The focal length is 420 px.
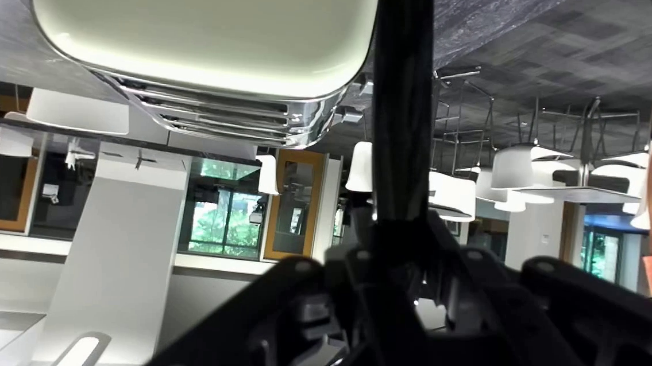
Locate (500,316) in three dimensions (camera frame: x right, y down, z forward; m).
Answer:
(0.038, 0.029, 0.093)

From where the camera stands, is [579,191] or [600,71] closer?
[600,71]

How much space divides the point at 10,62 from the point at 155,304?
3368mm

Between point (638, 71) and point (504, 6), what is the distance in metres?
2.933

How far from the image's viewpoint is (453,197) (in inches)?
141.82

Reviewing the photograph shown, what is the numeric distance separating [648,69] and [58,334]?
4.927 m

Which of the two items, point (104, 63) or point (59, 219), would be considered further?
point (59, 219)

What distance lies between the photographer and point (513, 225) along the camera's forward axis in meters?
6.037

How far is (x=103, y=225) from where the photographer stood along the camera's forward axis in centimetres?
392.2

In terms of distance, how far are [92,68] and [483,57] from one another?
9.697 feet

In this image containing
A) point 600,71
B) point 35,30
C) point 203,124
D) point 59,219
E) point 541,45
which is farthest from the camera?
point 59,219

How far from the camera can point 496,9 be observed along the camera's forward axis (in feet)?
1.582

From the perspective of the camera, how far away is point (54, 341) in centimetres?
363.4

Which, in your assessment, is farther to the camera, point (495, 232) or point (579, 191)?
point (495, 232)

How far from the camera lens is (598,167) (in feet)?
12.439

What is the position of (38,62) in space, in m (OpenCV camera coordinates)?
(-0.676, -0.284, 0.980)

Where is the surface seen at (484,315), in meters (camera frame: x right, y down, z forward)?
(0.037, 0.031, 0.099)

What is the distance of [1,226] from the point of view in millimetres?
5613

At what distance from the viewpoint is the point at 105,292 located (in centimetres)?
382.2

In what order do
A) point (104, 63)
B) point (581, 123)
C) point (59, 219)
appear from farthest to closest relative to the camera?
point (59, 219), point (581, 123), point (104, 63)

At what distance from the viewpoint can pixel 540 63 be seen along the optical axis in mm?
2855

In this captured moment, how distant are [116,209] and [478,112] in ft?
11.715

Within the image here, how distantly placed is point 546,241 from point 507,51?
13.441ft
